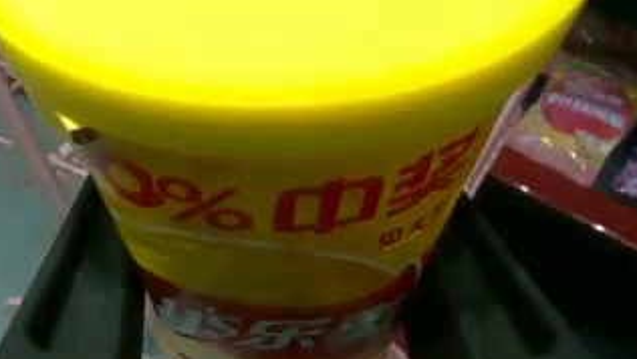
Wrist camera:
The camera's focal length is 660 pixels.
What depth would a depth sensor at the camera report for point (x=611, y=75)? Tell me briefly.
The depth of point (x=611, y=75) is 93.3 centimeters.
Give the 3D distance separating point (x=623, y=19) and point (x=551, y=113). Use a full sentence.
The vector from point (x=623, y=19) to point (x=551, y=113) has a length of 23.4 centimeters.
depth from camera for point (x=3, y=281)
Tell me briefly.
Judging by eye, point (x=3, y=281) is 120.1 centimeters from the camera.
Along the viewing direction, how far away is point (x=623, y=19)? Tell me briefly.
The camera depth at point (x=623, y=19) is 100.2 centimeters.
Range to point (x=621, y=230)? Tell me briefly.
Judging by eye, point (x=621, y=230) is 82.2 centimeters from the camera.
